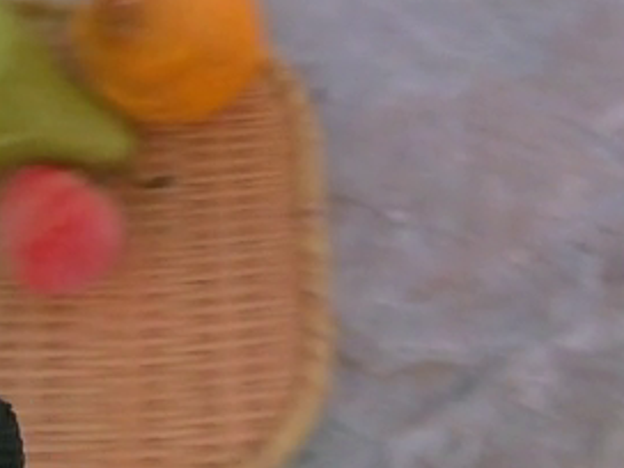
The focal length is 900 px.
Question: i need the depth for the spot at (297, 3)
Measure in centimetres. Format: JSON
Answer: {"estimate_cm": 41}

Question: i need the depth for the spot at (21, 381)
Measure in centimetres. Format: JSON
Answer: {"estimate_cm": 30}

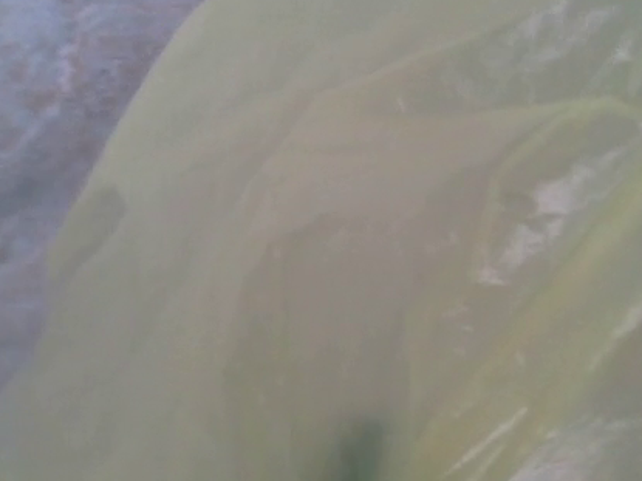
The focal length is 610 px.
Question: i need the depth for the spot at (11, 271)
Measure in centimetres. Format: JSON
Answer: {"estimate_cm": 25}

Question: i need the depth for the spot at (104, 62)
Measure in centimetres. Format: JSON
Answer: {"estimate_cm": 30}

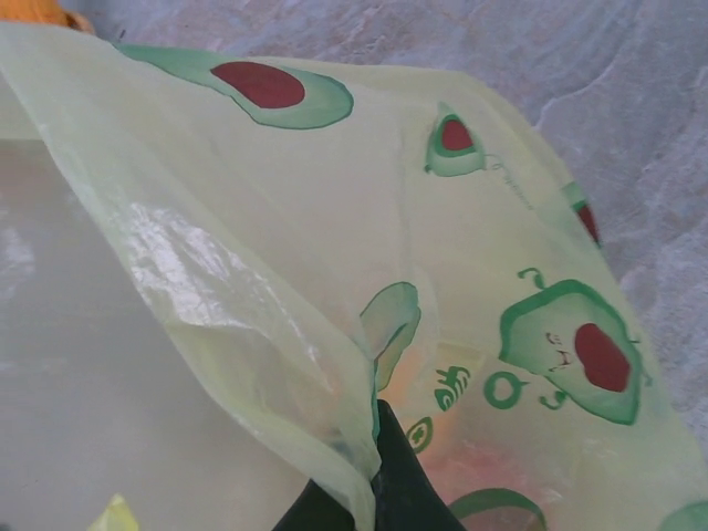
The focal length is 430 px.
Question: i need the depth for the spot at (625, 496)
Measure in centimetres. Format: JSON
Answer: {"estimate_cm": 19}

Question: i need the depth for the spot at (572, 197)
Measure in centimetres. Format: JSON
Answer: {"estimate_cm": 25}

